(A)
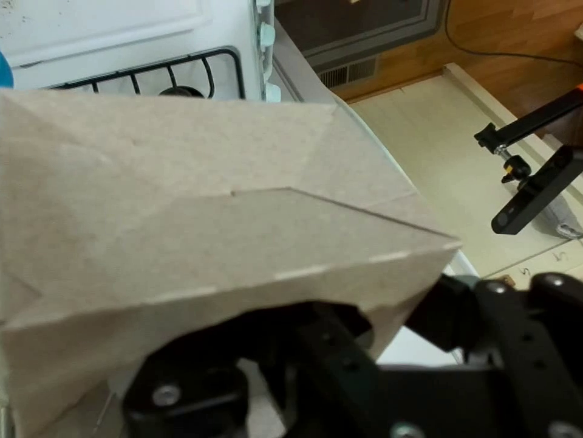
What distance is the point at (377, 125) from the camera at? Its depth is about 80 in.
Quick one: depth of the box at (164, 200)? Approximately 5 in.
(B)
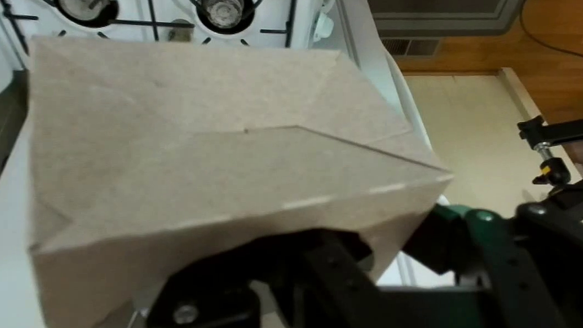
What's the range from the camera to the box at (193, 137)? About 5 in.
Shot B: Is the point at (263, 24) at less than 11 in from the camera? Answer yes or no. no
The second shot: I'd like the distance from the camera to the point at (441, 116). Maybe 73 in.
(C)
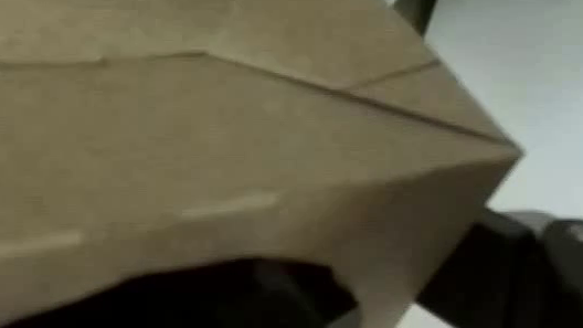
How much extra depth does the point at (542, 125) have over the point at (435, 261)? The gap is 25 in.
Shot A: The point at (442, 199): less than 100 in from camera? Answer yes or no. yes
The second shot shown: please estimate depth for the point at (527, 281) Looks like 4 in.
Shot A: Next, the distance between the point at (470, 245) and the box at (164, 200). I'd say 66 in.
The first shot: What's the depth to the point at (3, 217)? I'd say 4 in.
